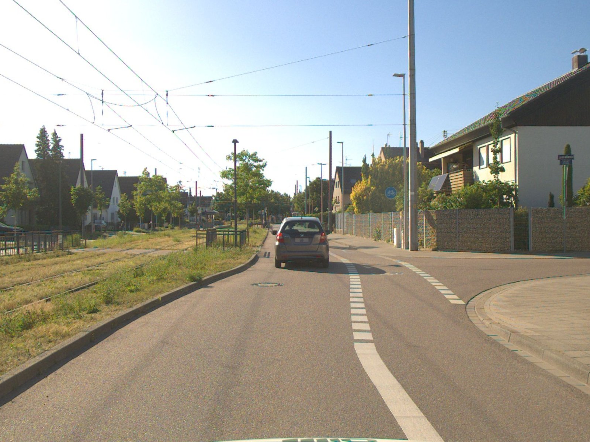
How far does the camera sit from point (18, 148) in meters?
64.4

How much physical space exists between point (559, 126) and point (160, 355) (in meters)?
28.1

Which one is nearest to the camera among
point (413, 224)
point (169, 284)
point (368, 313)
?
point (368, 313)

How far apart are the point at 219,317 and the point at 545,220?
2004 centimetres

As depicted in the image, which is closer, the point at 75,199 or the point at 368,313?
the point at 368,313

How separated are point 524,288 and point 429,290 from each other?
211 centimetres

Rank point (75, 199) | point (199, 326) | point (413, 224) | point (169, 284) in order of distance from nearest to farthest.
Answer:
point (199, 326) < point (169, 284) < point (413, 224) < point (75, 199)

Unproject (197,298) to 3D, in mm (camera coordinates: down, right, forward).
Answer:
(1412, -1846, 11321)

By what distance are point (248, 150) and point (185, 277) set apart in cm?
2867

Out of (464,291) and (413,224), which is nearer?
(464,291)

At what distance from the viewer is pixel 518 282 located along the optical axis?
14.3 metres

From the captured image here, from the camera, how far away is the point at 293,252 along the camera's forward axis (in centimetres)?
1724

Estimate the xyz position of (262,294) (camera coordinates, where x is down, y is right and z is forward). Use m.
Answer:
(1.41, -0.65, 11.94)

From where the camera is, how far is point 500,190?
2721 centimetres

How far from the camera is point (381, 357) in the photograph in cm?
671

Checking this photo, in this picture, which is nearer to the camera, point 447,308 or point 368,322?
point 368,322

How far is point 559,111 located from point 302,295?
23.3 metres

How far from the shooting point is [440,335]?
7.98 metres

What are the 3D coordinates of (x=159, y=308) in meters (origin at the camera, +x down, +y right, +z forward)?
(1.40, -2.27, 9.99)

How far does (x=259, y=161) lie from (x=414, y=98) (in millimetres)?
15012

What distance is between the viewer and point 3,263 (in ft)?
68.4

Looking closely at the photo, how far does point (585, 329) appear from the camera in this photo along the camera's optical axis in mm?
7861

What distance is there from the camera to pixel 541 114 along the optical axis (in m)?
29.8
